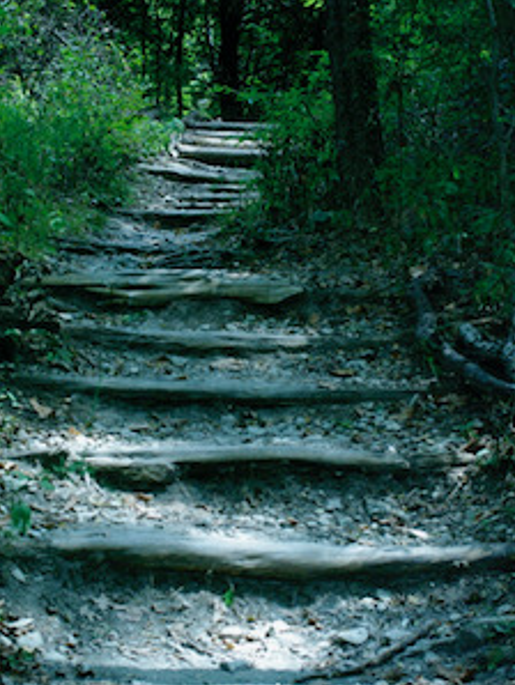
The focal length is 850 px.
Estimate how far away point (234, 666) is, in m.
2.648
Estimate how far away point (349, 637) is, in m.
2.764
